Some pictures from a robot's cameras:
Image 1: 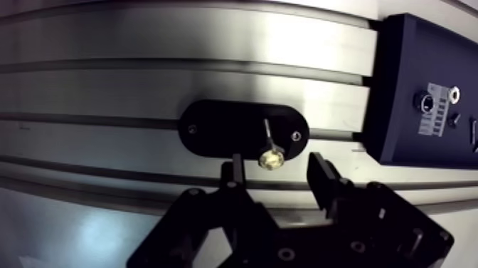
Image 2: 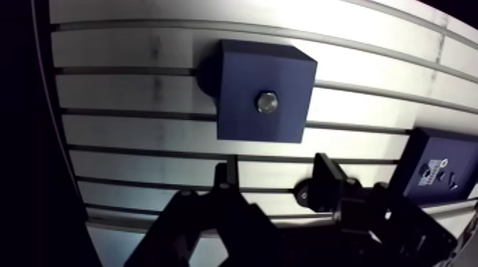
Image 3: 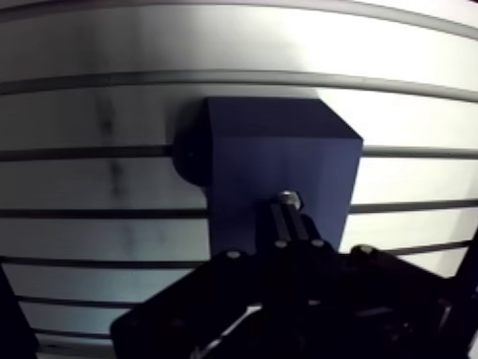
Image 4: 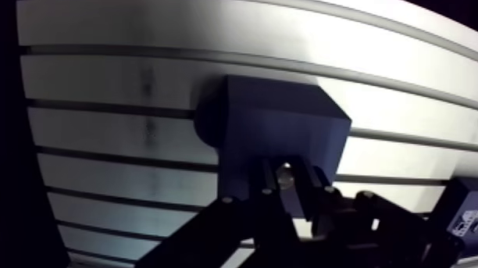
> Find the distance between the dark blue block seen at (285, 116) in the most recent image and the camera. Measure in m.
About 0.170 m.
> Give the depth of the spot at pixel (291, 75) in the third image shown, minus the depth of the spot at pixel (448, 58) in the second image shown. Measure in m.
-0.036 m.
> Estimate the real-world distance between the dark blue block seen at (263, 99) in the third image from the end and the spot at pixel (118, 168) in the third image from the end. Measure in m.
About 0.211 m.
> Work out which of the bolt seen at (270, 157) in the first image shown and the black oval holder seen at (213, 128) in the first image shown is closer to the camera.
The bolt.
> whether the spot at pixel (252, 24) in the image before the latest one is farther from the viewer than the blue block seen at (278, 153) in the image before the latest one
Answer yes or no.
Yes.
